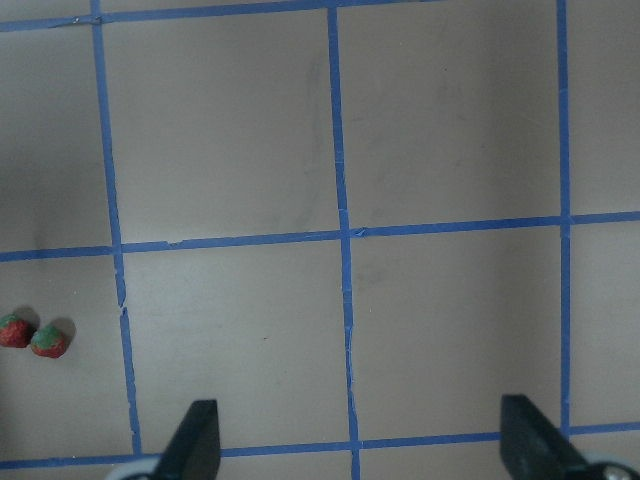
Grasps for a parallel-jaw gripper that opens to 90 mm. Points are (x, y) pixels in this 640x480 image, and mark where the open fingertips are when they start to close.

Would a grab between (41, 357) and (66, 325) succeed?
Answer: Yes

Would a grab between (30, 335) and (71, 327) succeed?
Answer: No

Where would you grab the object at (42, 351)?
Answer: [[33, 365], [75, 317]]

